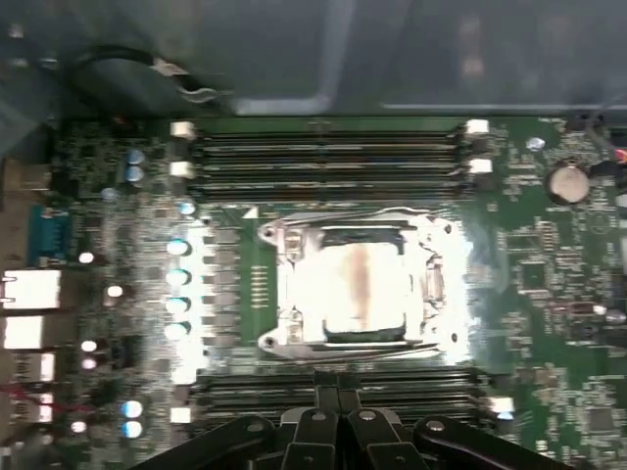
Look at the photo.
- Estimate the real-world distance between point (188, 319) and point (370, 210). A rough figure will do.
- 11 centimeters
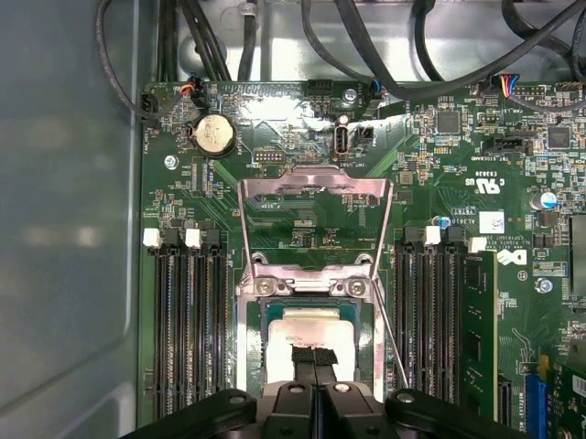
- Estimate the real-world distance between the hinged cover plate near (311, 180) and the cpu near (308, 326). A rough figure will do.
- 8 centimeters
